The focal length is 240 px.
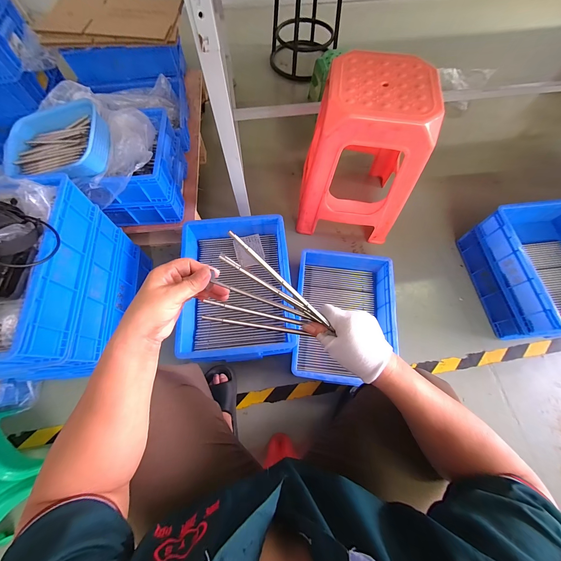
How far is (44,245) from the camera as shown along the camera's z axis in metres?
0.48

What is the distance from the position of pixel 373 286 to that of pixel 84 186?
910 mm

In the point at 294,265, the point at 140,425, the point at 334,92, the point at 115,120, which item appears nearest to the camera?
the point at 140,425

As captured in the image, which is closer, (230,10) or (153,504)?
(153,504)

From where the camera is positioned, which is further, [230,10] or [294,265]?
[230,10]

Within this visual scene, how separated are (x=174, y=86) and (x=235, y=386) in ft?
3.80

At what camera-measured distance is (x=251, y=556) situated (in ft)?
0.65

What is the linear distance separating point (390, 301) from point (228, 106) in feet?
2.22

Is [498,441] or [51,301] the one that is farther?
[51,301]

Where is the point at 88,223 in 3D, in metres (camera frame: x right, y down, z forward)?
(-0.474, -0.142, 0.600)

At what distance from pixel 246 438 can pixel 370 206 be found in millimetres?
801

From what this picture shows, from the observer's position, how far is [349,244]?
0.95m

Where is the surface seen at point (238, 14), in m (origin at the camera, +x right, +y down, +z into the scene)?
(-0.210, -1.330, 1.217)

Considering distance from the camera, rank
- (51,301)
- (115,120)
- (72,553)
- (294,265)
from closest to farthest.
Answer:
1. (72,553)
2. (51,301)
3. (115,120)
4. (294,265)

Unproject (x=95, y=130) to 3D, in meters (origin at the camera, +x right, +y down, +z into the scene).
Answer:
(-0.473, -0.384, 0.621)

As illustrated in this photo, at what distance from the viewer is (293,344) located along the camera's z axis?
27.72 inches

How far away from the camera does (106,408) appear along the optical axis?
0.901ft

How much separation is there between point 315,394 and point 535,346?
73.4cm

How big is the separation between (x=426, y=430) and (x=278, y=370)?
0.52 meters

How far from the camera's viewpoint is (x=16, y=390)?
0.67 m

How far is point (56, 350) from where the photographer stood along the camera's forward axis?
0.48 meters

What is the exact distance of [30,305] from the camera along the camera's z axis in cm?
43.3

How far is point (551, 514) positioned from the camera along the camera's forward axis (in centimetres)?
23.8
